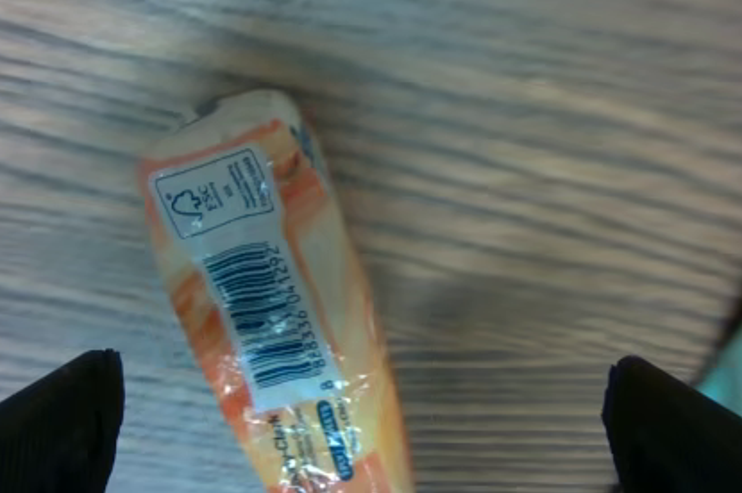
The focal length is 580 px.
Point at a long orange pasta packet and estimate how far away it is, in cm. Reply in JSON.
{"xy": [256, 256], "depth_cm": 10.3}
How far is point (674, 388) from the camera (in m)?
0.078
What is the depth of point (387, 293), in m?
0.149
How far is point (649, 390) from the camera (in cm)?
8.1
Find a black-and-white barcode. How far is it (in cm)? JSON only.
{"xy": [285, 356], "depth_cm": 10.4}
